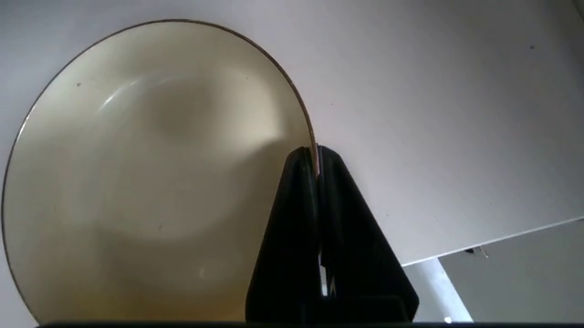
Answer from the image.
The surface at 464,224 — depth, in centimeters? Roughly 15.8 centimeters.
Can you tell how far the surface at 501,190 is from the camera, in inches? Roughly 6.3 inches.
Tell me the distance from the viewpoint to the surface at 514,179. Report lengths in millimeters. Roughly 162 millimeters.
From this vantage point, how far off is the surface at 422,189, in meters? Roughly 0.164 meters.
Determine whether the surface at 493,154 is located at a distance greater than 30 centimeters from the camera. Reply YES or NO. NO.
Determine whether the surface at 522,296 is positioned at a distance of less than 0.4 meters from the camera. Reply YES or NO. YES.
